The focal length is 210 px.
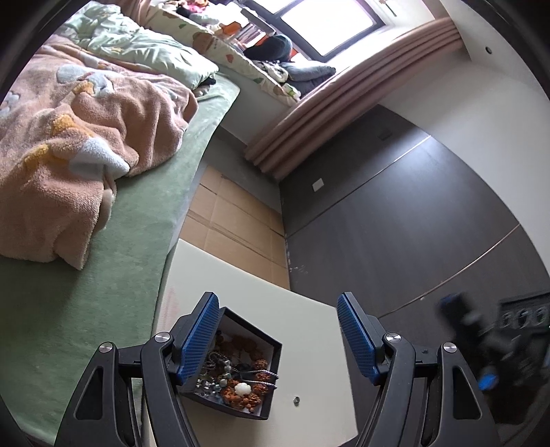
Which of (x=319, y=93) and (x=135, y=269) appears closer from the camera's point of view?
(x=135, y=269)

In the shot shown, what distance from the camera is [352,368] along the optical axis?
0.71 metres

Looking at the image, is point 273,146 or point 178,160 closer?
point 178,160

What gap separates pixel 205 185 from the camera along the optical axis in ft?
3.77

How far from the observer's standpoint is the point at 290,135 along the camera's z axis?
1463mm

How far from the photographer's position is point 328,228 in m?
1.21

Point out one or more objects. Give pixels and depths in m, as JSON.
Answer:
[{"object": "small black box", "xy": [272, 347], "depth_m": 0.263}, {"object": "cream table", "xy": [309, 330], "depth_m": 0.417}]

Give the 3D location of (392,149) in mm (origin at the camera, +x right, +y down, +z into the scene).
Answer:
(707, -549, 1076)

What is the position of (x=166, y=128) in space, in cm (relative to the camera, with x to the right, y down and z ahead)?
(-21.0, -21.2, 32.4)

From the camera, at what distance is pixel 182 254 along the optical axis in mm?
296

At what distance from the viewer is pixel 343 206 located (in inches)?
47.00

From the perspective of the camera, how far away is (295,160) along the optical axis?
164.8 centimetres

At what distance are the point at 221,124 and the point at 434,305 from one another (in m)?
1.80

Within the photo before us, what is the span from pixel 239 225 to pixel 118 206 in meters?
0.94

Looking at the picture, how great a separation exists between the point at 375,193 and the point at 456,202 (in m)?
0.47

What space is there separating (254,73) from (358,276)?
1.50 metres

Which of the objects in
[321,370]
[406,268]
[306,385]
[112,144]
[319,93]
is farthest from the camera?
[319,93]

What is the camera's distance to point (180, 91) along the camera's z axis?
16.31 inches
